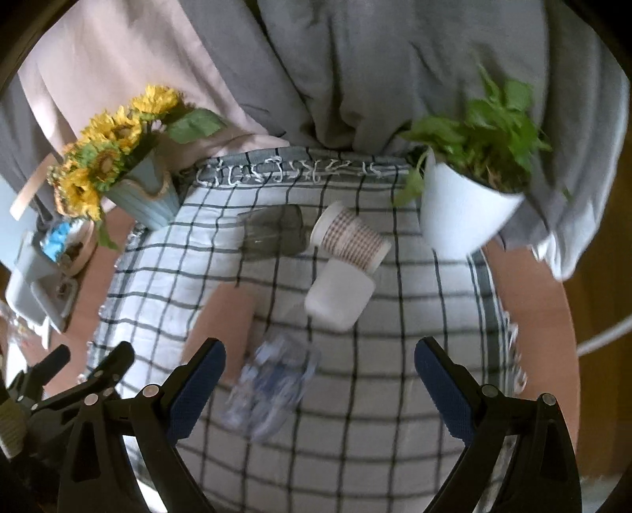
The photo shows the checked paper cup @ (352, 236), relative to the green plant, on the left.
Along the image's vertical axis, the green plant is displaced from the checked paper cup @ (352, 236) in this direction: up.
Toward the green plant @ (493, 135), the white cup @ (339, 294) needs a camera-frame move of 17.7cm right, 18.0cm up and 7.4cm back.
